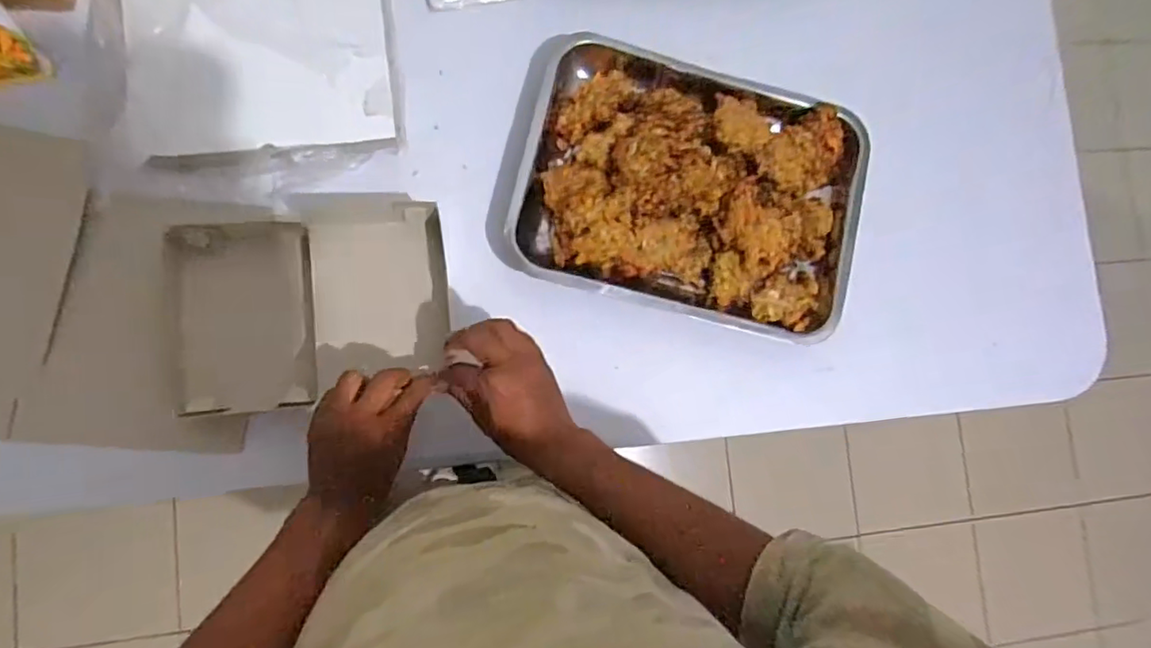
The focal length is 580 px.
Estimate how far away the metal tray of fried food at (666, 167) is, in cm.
59.4
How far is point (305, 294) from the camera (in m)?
0.516
